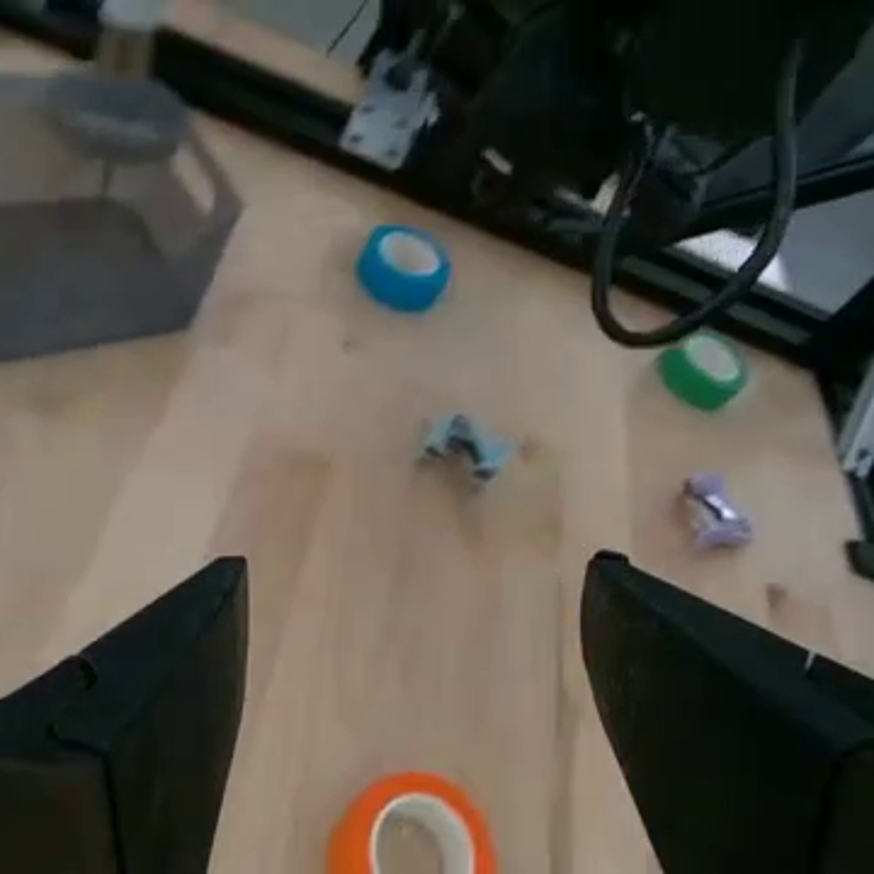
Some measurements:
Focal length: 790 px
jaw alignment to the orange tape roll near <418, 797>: Right: 0.022 m; down: 0.180 m
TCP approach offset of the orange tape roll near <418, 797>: 0.146 m
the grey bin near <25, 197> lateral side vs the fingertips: Left
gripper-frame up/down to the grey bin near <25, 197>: Up: 0.034 m
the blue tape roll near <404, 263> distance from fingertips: 0.436 m
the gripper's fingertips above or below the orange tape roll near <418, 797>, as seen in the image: Above
